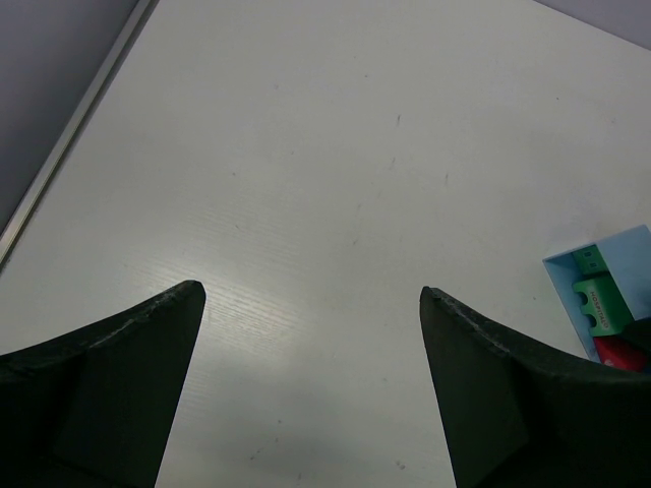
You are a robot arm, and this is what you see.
Input: how far behind pixel (173,320), depth-wise, is pixel (591,332)? Answer in millimeters. Just the number.
Output: 296
Input: how far behind pixel (164,323), depth-wise, is the tray located at (610,249)? Answer in millimeters. Just the number.
Output: 255
Input: Find out if the green block located at (600,305) is farther than 170 mm from the camera
Output: Yep.
Input: What's the depth to the red block located at (618,354)? Answer in millimeters. Just the number.
Output: 406
Input: Estimate the distance from the camera to pixel (481,134). Answer in millimeters. Just the number.
Output: 467
